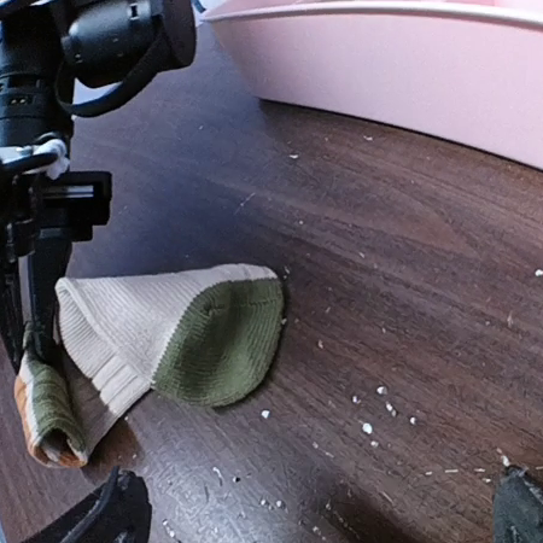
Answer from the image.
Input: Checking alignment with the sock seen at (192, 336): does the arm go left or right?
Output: left
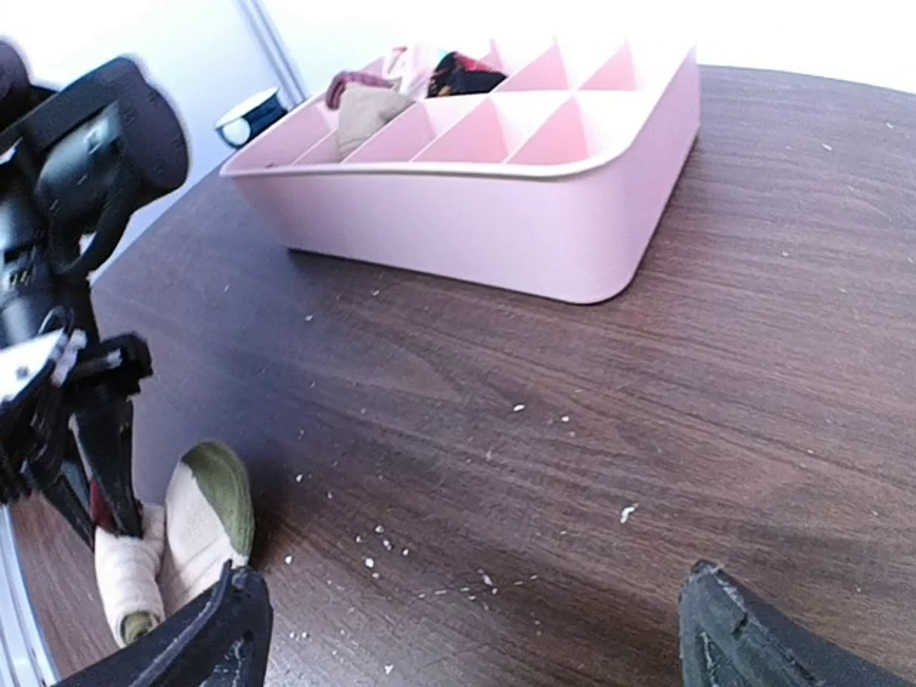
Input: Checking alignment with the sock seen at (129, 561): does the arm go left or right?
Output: left
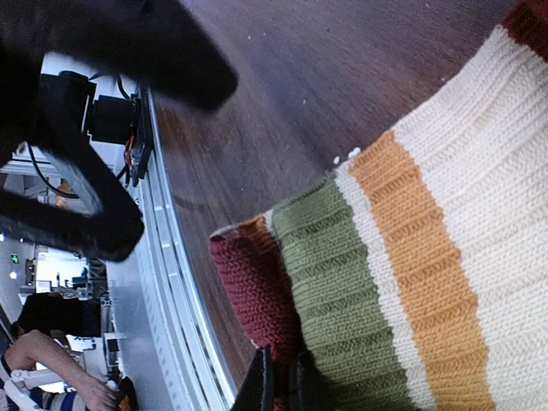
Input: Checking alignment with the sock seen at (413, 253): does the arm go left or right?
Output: right
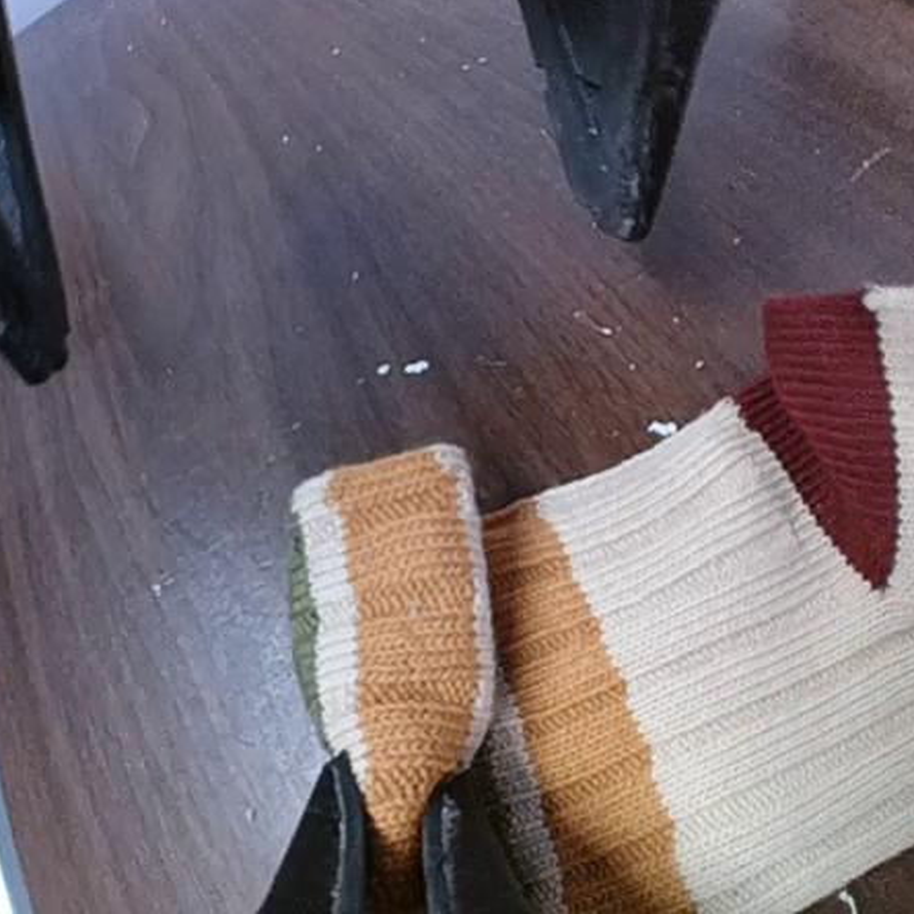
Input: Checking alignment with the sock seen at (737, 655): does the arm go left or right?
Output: right
